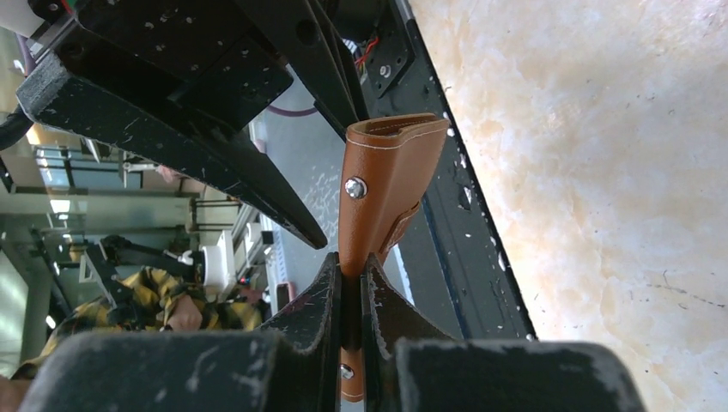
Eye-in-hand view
The camera is separated from pixel (388, 271) by 41.4 cm.
Between pixel (261, 204) and pixel (365, 20), the distance is 33.4 cm.
Measured from the camera, pixel (424, 251) is 36.2 cm away.
